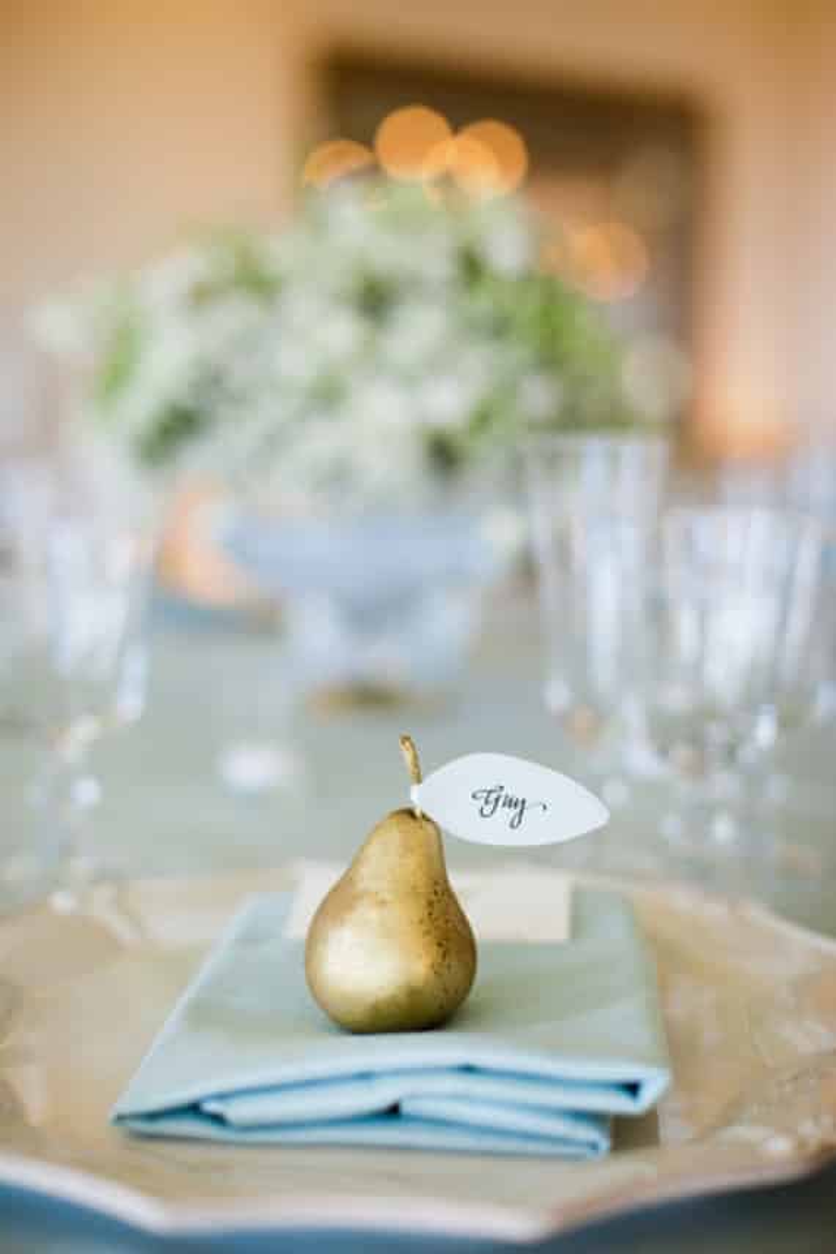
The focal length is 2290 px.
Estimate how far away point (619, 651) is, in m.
1.13
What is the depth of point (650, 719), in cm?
110.4
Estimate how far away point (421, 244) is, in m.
1.52
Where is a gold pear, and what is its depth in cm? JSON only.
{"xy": [393, 930], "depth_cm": 76.3}
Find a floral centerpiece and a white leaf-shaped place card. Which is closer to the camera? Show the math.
Floral centerpiece: pixel (348, 395), depth ~ 147.2 cm
White leaf-shaped place card: pixel (508, 801), depth ~ 76.0 cm
Compare the depths: 76.0 < 147.2
Closer to the camera: white leaf-shaped place card
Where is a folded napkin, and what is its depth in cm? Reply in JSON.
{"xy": [412, 1083], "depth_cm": 73.0}
